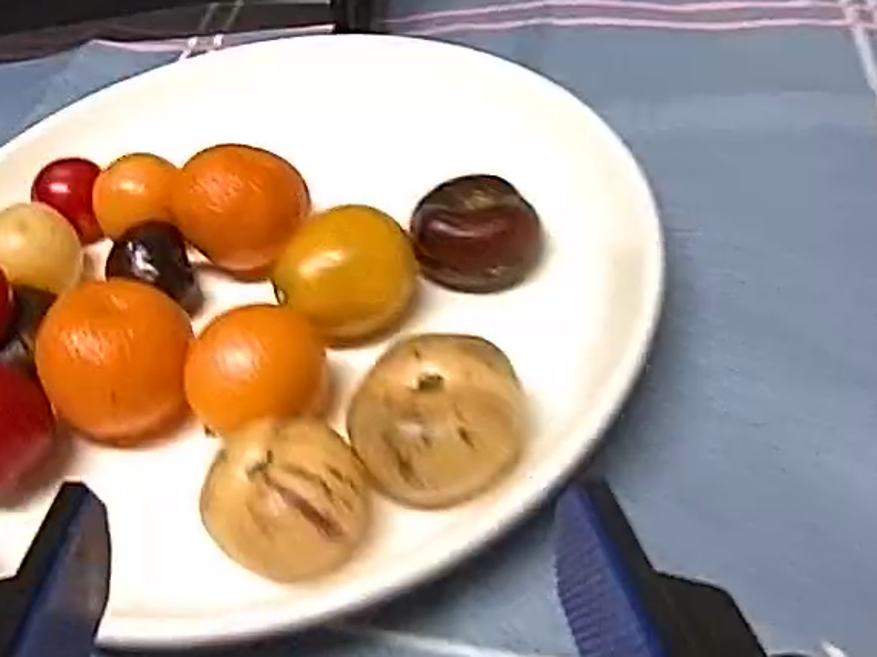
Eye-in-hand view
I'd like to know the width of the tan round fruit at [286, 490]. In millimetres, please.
~39 millimetres
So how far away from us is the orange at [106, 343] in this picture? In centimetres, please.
~25.0 centimetres
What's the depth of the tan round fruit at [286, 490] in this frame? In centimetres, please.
~20.8 centimetres
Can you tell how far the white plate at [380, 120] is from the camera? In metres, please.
~0.348 metres
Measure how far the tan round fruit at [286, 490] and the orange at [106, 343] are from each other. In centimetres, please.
~7.2 centimetres
